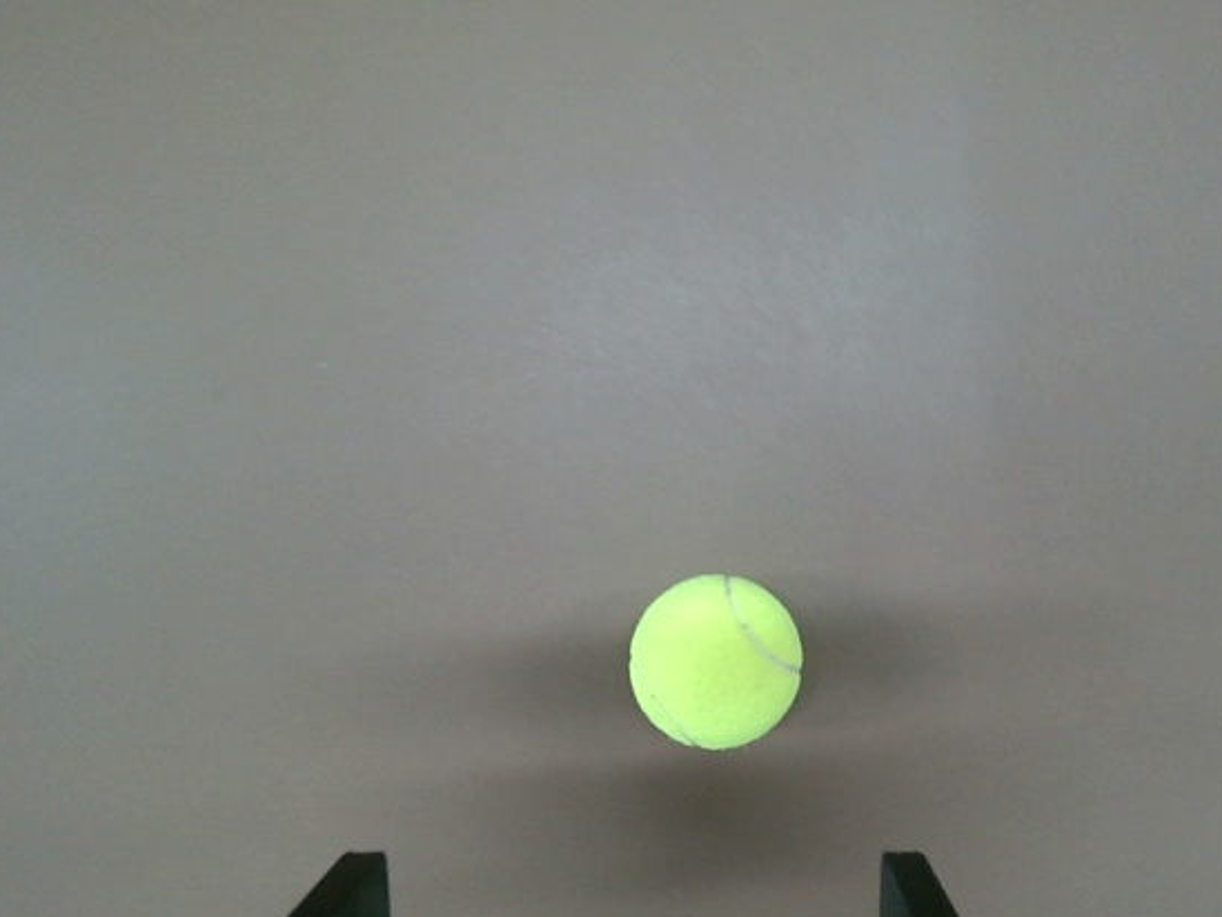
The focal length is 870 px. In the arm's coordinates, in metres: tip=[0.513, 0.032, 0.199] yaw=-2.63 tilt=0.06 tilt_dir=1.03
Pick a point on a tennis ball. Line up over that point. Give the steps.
Tennis ball: pixel (715, 651)
Where the gripper would land: (684, 657)
Offset right in the picture ≈ 0.012 m
Offset up in the picture ≈ 0.003 m
Picture right, in the arm's axes = (cos(yaw), sin(yaw)) = (cos(-2.63), sin(-2.63)) = (-0.872, -0.490)
Picture up, in the arm's axes = (-sin(yaw), cos(yaw)) = (0.490, -0.872)
Move = offset right * picture right + offset up * picture up = 0.012 * (-0.872, -0.490) + 0.003 * (0.490, -0.872) = (-0.009, -0.008) m
Goal = tip + move = (0.513, 0.032) + (-0.009, -0.008) = (0.504, 0.024) m
Distance to move = sqrt((-0.009)^2 + (-0.008)^2) = 0.012 m
Lined up before moving (within 0.02 m)? 0.012 < 0.02, so yes
